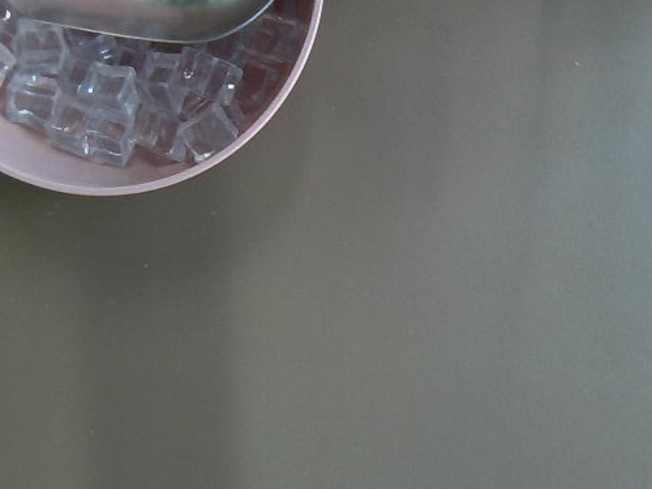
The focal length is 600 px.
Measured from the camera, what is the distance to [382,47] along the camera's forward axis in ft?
1.193

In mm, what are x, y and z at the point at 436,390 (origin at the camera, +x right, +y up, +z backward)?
(68, -90, -374)

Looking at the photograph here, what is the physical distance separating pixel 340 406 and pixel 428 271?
99 mm

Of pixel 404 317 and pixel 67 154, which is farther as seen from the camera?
pixel 404 317

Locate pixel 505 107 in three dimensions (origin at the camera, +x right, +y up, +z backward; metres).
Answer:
(0.108, 0.082, -0.368)

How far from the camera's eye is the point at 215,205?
36.3 cm

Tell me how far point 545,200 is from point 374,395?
0.520 ft

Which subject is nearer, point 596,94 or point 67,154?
point 67,154

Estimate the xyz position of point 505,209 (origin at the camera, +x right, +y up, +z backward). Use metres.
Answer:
(0.109, 0.021, -0.371)

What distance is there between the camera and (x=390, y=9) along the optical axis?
1.191 ft

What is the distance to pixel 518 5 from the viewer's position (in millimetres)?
366

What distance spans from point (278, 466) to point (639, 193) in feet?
0.910

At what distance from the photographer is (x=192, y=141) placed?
0.308 m

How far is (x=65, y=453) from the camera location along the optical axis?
0.366m

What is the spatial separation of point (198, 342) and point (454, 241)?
0.168 m

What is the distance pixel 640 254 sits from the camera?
0.375m

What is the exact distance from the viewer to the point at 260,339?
0.368 m

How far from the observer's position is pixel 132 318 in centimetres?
36.4

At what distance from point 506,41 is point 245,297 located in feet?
0.722

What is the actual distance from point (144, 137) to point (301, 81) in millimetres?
103

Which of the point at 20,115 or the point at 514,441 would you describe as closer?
the point at 20,115
